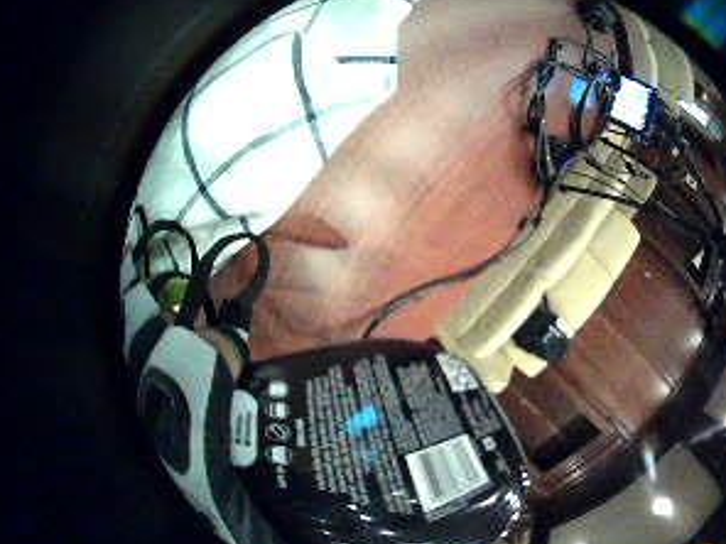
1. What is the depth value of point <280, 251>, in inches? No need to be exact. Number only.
5
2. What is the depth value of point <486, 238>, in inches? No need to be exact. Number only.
8
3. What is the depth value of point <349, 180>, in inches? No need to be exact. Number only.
5
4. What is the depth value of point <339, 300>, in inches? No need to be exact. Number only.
7
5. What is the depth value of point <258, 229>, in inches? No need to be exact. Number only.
4
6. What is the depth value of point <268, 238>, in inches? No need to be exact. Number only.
5
